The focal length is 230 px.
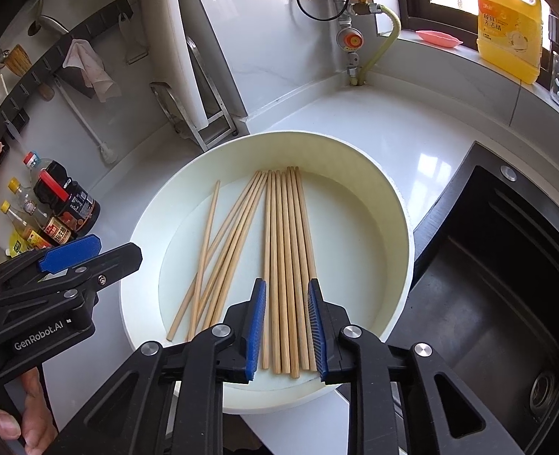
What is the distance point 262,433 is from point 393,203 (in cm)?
25.0

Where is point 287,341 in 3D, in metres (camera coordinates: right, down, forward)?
(0.006, 0.096, 0.181)

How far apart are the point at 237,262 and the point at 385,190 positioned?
0.166 m

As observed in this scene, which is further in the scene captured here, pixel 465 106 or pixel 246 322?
pixel 465 106

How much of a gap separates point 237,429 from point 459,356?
0.385 m

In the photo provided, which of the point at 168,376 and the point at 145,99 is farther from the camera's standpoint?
the point at 145,99

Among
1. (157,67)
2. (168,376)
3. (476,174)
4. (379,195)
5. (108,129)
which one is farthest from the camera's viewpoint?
(108,129)

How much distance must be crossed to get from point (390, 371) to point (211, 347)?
0.199 ft

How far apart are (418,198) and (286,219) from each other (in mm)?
174

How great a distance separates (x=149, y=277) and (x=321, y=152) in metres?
0.254

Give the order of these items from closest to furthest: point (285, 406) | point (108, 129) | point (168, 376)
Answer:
point (168, 376) < point (285, 406) < point (108, 129)

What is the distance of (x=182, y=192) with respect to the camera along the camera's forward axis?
29.0 cm

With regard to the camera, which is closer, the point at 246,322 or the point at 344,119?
the point at 246,322

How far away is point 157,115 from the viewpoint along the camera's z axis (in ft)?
1.631

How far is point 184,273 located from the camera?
10.11 inches

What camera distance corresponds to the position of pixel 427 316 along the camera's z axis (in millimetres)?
339

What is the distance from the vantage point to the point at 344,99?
0.436 m

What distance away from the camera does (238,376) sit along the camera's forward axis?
0.062 meters

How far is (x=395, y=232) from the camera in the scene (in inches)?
7.25

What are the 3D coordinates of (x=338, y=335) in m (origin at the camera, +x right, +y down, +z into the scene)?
(0.022, 0.040, 0.077)

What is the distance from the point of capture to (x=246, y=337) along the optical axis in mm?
75

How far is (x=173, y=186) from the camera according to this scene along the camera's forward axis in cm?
27.7

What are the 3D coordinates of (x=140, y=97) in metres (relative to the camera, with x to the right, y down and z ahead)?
(-0.348, -0.326, 0.435)
